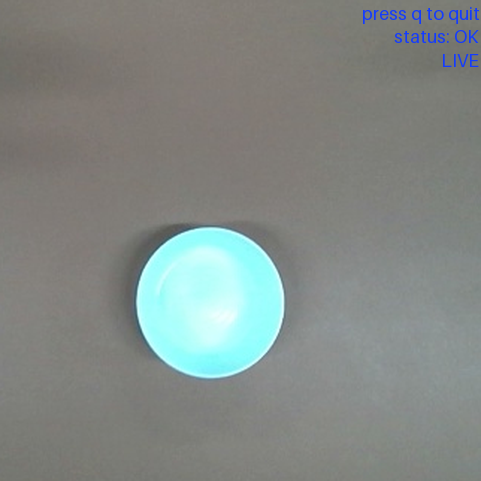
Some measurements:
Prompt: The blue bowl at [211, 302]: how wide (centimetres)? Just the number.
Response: 12.2

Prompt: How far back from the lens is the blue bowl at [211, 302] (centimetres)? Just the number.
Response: 50.4

